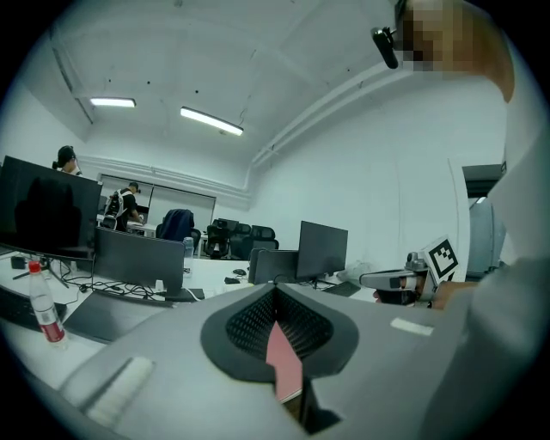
the point at x=309, y=282 depth	38 inches
depth of the point at x=378, y=247	40 inches
direct distance the point at x=393, y=223–the point at x=378, y=247	10 inches
the point at x=382, y=143 z-depth	41 inches
Euclidean distance the point at x=258, y=99 to the point at x=173, y=143	98 inches
the point at x=173, y=143 camera range	104 inches
camera-to-point at x=318, y=149 distance	76 inches
lens-to-point at x=393, y=223 distance	37 inches
